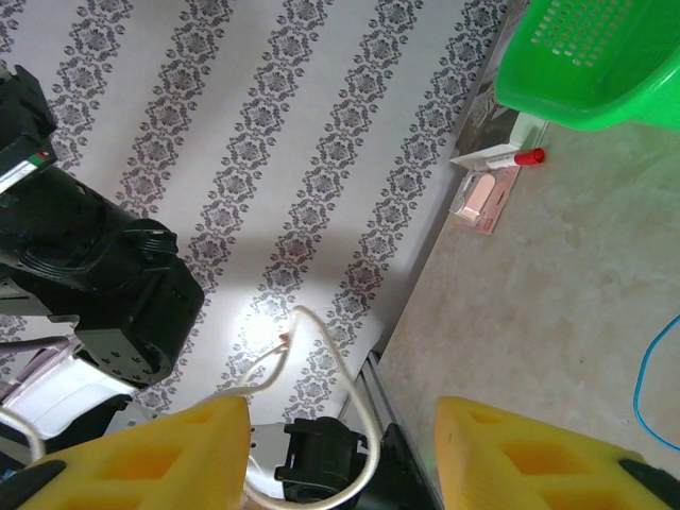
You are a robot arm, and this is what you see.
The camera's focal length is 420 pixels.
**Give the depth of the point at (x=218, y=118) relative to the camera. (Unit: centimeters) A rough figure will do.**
67 cm.

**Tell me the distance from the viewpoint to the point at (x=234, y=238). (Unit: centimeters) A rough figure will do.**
71 cm.

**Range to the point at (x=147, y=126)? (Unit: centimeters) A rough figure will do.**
66 cm.

